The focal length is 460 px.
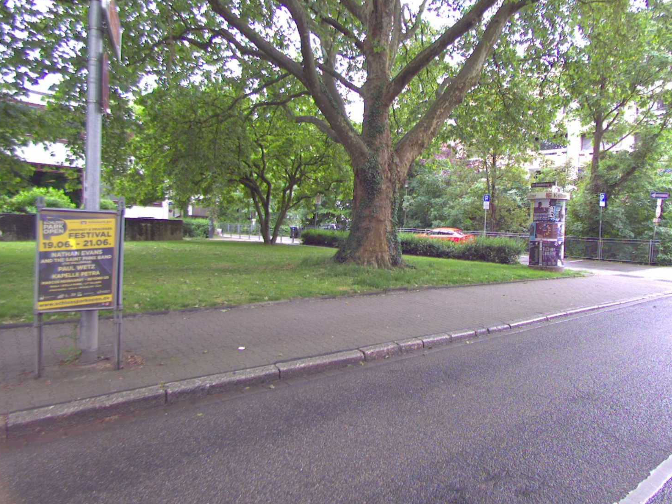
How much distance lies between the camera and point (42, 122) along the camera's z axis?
12.2 meters

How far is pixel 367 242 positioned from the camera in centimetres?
1219

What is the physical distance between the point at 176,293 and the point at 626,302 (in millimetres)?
9601

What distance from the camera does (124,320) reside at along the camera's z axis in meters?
6.62

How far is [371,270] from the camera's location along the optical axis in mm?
11571

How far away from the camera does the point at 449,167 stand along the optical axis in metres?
36.1

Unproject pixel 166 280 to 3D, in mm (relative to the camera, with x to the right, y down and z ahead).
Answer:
(-3494, 549, 9711)

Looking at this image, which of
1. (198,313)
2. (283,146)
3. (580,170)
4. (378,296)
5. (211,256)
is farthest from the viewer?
(580,170)

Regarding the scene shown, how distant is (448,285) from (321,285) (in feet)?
11.3

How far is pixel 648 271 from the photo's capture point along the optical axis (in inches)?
727

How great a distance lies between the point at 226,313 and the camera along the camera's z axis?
7.38 metres

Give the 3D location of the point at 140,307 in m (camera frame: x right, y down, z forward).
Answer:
(-3.00, 0.81, 7.24)

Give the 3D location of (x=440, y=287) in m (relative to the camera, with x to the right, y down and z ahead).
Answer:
(2.53, 0.82, 10.88)

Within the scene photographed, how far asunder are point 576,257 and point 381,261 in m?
16.9

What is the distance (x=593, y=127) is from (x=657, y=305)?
2229 centimetres

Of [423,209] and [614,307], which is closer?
[614,307]

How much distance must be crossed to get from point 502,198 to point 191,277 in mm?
25559

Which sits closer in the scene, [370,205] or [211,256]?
[370,205]

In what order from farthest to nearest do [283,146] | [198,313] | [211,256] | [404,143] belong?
[283,146], [211,256], [404,143], [198,313]

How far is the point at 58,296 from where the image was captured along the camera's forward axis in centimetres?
439

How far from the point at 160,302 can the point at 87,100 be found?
139 inches

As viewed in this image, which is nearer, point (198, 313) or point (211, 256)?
point (198, 313)

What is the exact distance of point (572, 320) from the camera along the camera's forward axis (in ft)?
26.6
